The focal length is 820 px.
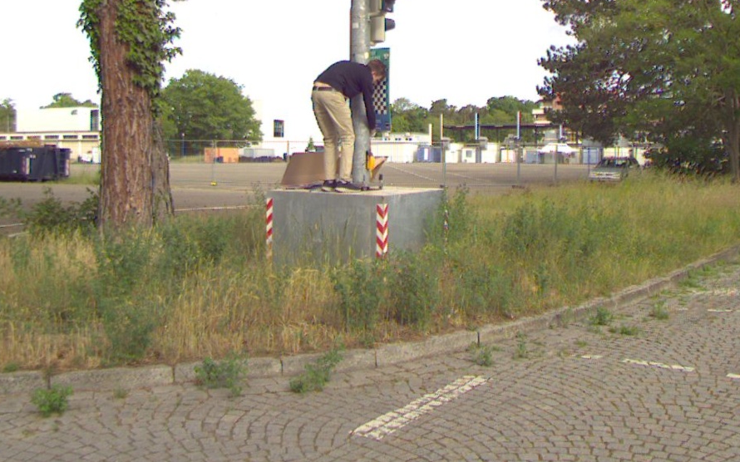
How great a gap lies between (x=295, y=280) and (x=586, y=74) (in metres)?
37.8

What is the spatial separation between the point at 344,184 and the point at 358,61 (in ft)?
3.96

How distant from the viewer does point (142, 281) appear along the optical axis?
7.21 metres

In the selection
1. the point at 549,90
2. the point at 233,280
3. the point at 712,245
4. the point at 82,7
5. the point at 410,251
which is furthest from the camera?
the point at 549,90

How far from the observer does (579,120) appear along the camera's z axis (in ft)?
140

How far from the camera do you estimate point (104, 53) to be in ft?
31.2

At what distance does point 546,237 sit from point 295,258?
3.23m

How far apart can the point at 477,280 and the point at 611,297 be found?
2.11 m

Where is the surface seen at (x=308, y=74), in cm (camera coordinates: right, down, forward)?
(-61, -148, 795)

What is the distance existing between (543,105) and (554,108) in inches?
26.7

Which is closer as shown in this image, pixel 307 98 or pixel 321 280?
pixel 321 280

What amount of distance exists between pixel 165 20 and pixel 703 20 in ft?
104

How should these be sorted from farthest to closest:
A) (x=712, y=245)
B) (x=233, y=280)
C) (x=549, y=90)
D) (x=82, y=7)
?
(x=549, y=90) > (x=712, y=245) > (x=82, y=7) > (x=233, y=280)

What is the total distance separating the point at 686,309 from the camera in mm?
8449

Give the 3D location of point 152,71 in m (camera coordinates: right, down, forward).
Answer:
(-2.69, -1.90, 9.92)

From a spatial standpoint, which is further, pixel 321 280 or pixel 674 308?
pixel 674 308

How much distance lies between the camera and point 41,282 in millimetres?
6872

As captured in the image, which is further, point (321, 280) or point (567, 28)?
point (567, 28)

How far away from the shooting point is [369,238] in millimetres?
7943

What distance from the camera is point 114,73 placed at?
31.3 feet

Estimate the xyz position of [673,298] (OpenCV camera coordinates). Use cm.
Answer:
(330, 70, 918)

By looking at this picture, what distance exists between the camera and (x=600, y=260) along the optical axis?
9.32 metres

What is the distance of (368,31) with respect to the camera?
8687 millimetres
